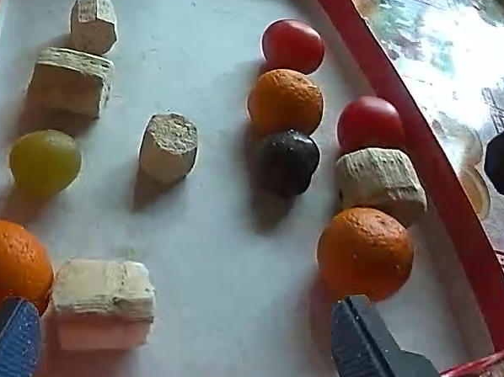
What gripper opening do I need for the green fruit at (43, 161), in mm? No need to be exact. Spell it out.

twenty-seven millimetres

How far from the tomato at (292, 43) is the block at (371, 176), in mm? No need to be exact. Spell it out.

ninety-two millimetres

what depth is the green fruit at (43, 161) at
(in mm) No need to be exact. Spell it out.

one hundred eighty-nine millimetres

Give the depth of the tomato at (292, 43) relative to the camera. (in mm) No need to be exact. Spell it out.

two hundred fifty-eight millimetres

